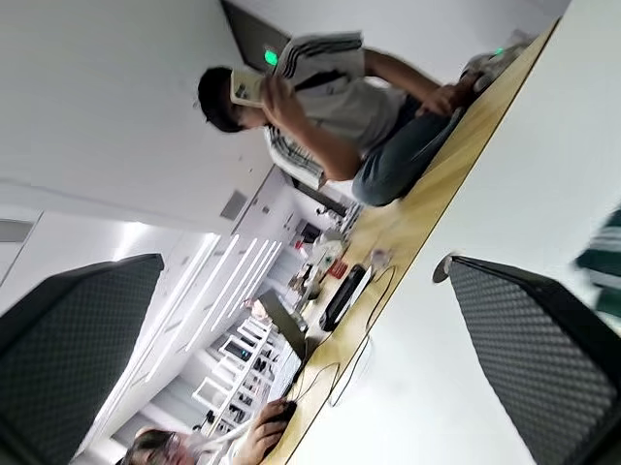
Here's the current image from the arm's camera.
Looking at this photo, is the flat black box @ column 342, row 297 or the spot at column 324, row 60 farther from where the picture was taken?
The spot at column 324, row 60
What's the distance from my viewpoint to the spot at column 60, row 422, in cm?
5.2 cm
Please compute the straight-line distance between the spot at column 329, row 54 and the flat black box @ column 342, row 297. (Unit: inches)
33.1 in
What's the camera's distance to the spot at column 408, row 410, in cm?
27.6 cm
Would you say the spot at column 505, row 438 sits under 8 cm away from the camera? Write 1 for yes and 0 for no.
0
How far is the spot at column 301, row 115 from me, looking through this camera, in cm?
85.1 cm
